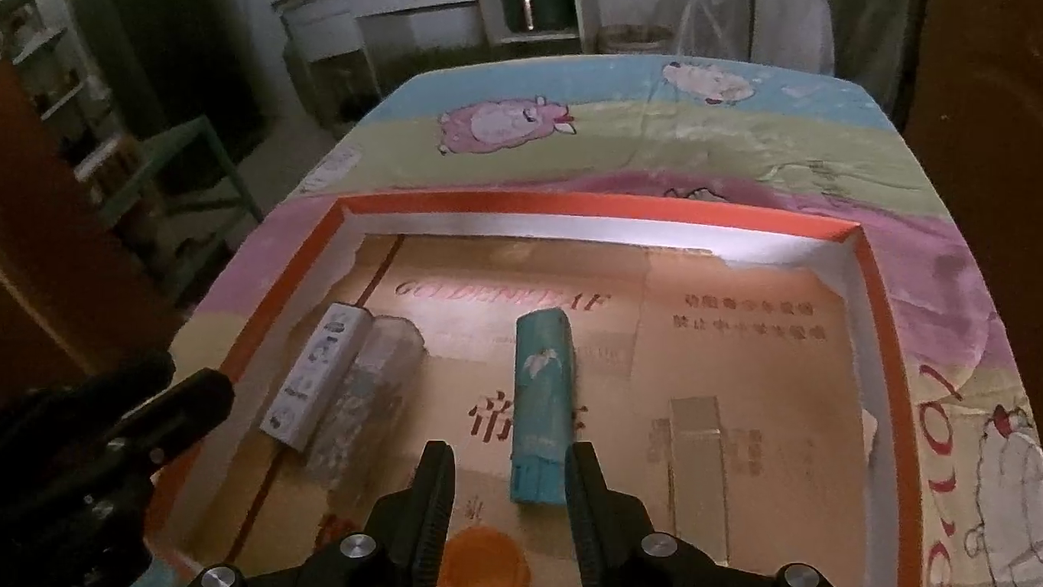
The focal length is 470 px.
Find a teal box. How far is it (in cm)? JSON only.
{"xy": [541, 414], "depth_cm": 17.2}
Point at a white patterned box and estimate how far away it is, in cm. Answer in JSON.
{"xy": [312, 379], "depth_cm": 20.7}
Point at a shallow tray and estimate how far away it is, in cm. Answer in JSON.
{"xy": [599, 207], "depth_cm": 22.9}
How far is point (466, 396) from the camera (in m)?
0.200
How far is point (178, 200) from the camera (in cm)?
183.0
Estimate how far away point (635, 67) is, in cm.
41.0
